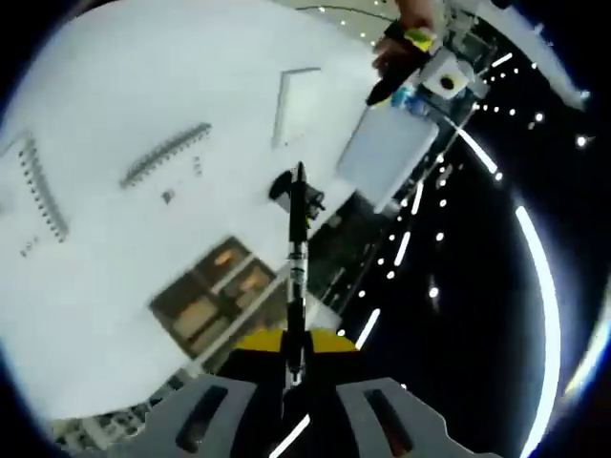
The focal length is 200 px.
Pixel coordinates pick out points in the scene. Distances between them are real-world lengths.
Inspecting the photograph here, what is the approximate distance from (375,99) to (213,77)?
193mm

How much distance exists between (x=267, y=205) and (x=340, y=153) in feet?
1.279

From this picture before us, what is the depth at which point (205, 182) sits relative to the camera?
240 mm

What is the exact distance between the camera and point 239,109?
0.205 meters

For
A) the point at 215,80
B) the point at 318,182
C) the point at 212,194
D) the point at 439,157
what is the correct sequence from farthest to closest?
the point at 439,157 > the point at 318,182 > the point at 212,194 > the point at 215,80

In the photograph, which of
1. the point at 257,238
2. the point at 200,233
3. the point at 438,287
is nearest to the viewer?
the point at 200,233

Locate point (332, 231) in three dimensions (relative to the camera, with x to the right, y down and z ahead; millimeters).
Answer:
(969, -138, 5875)

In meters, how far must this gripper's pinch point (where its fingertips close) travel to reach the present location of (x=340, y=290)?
5.486

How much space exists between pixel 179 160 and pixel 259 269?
25.3cm

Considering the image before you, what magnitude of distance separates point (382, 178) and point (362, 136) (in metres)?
0.168

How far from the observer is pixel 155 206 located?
0.183 m

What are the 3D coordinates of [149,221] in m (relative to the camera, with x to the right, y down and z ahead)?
(-0.181, -0.017, 0.195)

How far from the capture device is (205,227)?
318 mm

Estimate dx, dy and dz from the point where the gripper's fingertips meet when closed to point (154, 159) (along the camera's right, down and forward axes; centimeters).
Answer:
(-15.1, -12.9, 2.1)

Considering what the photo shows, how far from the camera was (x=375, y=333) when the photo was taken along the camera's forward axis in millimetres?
3546

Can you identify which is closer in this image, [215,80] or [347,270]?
[215,80]

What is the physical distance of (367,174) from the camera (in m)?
0.704

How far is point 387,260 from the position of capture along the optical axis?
5.191 meters

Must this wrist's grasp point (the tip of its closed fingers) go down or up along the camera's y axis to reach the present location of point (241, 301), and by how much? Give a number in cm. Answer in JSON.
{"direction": "down", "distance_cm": 5.9}

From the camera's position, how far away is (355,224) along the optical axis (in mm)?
5902

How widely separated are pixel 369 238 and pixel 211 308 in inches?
229.23

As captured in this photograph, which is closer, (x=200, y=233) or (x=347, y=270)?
(x=200, y=233)

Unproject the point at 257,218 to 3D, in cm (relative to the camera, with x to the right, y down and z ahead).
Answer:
(-10.2, -4.1, 48.1)

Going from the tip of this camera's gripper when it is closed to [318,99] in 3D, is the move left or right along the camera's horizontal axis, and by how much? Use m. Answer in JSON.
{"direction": "right", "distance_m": 0.025}

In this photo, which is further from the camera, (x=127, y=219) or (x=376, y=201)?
(x=376, y=201)

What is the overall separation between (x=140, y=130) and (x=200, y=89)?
0.227 feet

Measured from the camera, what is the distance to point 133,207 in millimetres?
159
